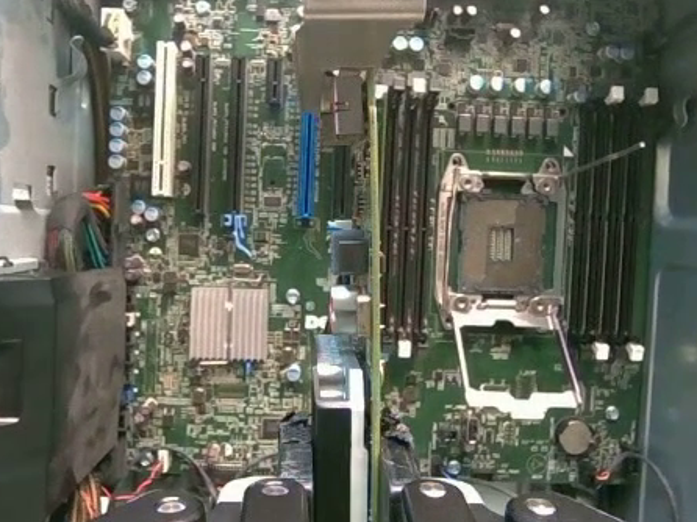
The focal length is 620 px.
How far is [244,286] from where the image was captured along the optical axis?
0.355 metres

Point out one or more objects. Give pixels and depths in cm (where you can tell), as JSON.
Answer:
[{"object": "motherboard", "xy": [439, 411], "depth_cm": 37.0}, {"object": "gpu", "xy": [338, 13]}]

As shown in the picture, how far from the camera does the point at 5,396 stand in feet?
0.731

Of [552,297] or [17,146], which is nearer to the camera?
[17,146]

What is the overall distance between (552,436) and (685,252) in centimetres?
13.0

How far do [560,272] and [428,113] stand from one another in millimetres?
122

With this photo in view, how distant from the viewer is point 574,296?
0.371 m

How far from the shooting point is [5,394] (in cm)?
22.3

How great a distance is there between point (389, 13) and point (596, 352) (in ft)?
0.936

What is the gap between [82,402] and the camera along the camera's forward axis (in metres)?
0.270

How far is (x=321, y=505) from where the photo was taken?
125mm

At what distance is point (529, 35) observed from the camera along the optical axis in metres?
0.364

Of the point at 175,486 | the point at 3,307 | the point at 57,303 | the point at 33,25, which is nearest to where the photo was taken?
the point at 3,307

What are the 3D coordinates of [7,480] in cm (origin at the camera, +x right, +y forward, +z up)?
(-12.9, 22.5, -8.3)

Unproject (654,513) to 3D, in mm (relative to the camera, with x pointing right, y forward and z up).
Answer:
(176, 363, -145)

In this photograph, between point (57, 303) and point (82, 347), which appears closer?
point (57, 303)

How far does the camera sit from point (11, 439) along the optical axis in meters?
0.224

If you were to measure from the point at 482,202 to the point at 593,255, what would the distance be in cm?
7.4
